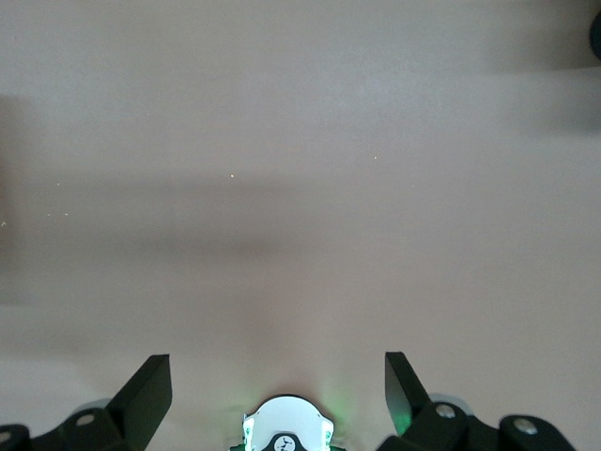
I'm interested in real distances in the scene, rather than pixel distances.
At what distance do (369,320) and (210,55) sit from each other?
0.55m

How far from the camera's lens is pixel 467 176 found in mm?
620

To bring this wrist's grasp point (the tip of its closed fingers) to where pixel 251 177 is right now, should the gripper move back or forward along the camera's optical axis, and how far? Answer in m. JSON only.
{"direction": "forward", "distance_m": 0.468}

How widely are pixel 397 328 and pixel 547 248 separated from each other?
1.004 ft

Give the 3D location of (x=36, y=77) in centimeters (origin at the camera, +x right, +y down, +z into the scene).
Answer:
(-44.0, -24.7, 59.4)

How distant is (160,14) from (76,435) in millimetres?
632

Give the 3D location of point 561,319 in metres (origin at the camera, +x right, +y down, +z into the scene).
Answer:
(0.493, 0.178, 0.687)

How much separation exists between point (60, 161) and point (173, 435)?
610 millimetres

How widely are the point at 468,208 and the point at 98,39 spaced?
67.6 centimetres

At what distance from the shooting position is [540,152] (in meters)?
0.61

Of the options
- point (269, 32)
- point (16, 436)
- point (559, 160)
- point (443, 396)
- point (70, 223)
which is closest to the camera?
point (16, 436)

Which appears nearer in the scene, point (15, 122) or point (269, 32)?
point (269, 32)

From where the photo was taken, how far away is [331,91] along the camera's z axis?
1.936 ft

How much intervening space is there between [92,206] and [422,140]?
1.941 feet

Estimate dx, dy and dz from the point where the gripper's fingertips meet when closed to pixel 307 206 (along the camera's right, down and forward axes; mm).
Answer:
(19, -96, 479)

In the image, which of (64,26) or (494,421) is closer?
(64,26)

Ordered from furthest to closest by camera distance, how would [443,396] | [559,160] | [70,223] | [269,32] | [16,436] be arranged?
[443,396] > [70,223] > [559,160] > [269,32] > [16,436]

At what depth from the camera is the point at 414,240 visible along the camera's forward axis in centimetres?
65.3

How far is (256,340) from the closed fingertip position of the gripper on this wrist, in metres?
0.58

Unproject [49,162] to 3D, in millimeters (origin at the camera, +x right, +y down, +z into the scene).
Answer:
(-446, -114, 633)

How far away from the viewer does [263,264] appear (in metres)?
0.67

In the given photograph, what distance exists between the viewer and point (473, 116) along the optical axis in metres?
0.59

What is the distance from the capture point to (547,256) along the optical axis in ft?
2.15

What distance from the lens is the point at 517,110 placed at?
0.59 metres

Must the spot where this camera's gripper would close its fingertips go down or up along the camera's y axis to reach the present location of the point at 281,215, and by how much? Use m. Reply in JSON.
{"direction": "up", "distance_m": 0.080}

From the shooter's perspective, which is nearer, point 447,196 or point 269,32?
point 269,32

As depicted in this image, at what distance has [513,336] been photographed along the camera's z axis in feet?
2.29
